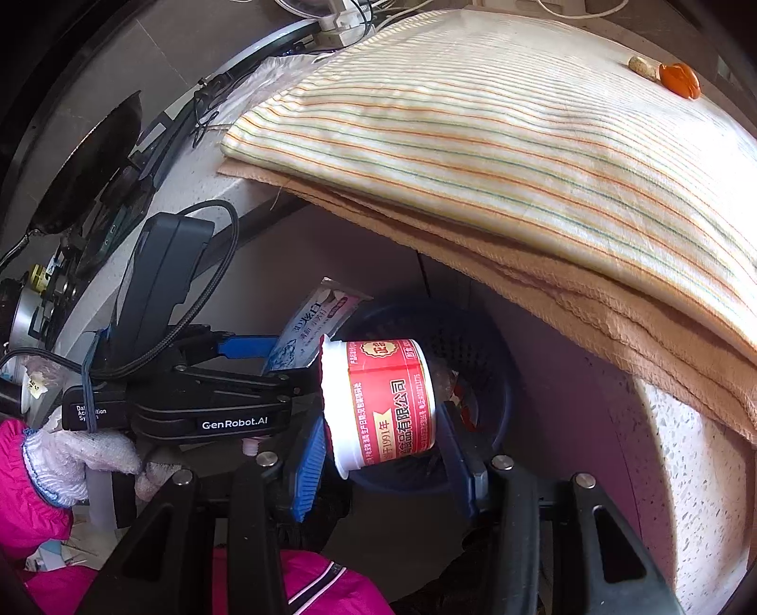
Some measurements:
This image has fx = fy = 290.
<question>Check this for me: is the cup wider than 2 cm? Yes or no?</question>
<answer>Yes.</answer>
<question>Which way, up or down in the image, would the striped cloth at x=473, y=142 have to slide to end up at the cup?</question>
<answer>down</answer>
